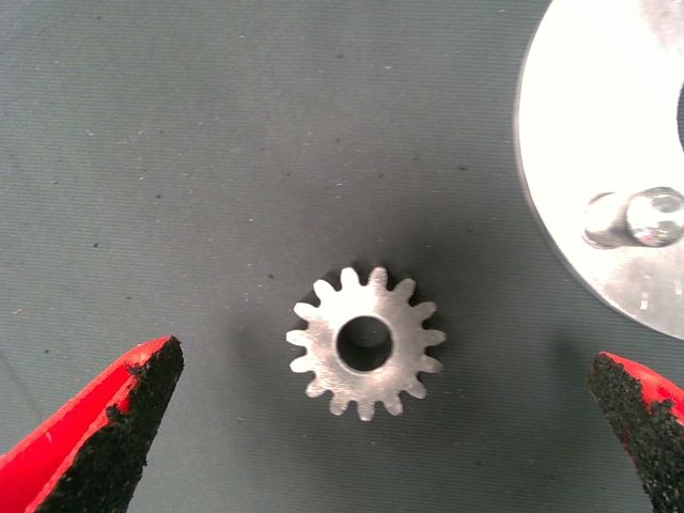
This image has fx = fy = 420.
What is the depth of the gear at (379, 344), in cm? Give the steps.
Real size ≈ 3.7 cm
Endpoints: (294, 344), (436, 344)
Apparent size = 436 - 294 = 142 px
Distance from the camera = focal length · real size / apparent size = 420 · 3.7 / 142 = 10.9 cm
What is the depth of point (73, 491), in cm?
6.0
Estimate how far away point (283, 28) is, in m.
0.13
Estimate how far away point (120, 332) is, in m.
0.14
